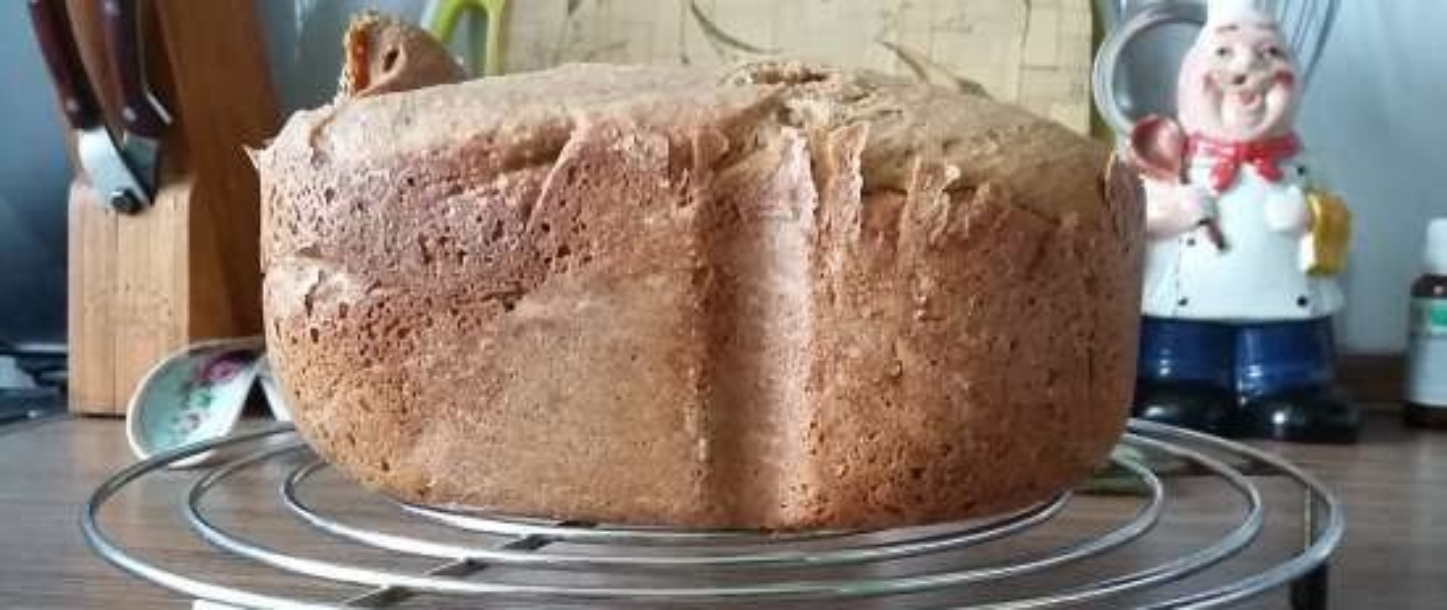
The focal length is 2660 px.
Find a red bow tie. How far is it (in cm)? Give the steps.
Location: (1245, 156)
Edge pixels: (1195, 153), (1295, 153)
Apparent size = 1295 − 1195 = 100 px
Physical size ≈ 2.9 cm
Distance = focal length × physical size ÷ apparent size = 2660 × 2.9 ÷ 100 = 77.1 cm
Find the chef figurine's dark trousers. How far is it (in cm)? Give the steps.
Location: (1243, 379)
Edge pixels: (1140, 364), (1353, 408)
Apparent size = √((1353 − 1140)² + (408 − 364)²) = 217 px
Physical size ≈ 6.5 cm
Distance = focal length × physical size ÷ apparent size = 2660 × 6.5 ÷ 217 = 79.7 cm
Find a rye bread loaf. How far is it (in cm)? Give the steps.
Location: (701, 293)
Edge pixels: (267, 277), (1135, 316)
Apparent size = √((1135 − 267)² + (316 − 277)²) = 869 px
Physical size ≈ 18.9 cm
Distance = focal length × physical size ÷ apparent size = 2660 × 18.9 ÷ 869 = 57.9 cm
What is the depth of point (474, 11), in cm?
87.0
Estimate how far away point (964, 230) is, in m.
0.561
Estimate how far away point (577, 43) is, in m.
0.858
